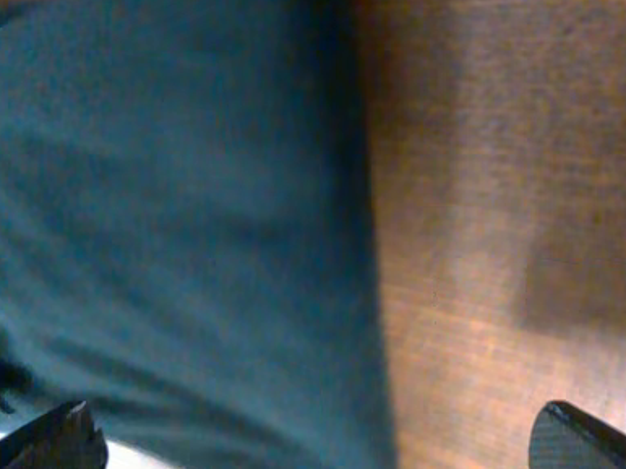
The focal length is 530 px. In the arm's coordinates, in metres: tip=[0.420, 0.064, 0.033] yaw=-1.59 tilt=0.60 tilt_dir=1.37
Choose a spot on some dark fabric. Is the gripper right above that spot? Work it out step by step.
Dark fabric: pixel (90, 158)
Going straight down, the gripper lands at: (414, 331)
Offset right in the picture ≈ -0.114 m
Offset up in the picture ≈ 0.032 m
Picture right, in the arm's axes = (cos(yaw), sin(yaw)) = (cos(-1.59), sin(-1.59)) = (-0.019, -1.000)
Picture up, in the arm's axes = (-sin(yaw), cos(yaw)) = (1.000, -0.019)
Move = offset right × picture right + offset up × picture up = -0.114 × (-0.019, -1.000) + 0.032 × (1.000, -0.019) = (0.034, 0.113) m
Target = tip + move = (0.420, 0.064) + (0.034, 0.113) = (0.454, 0.177) m
Length of the move = √(0.034² + 0.113²) = 0.118 m
Lined up (within 0.02 m)? 0.118 ≥ 0.02, so no
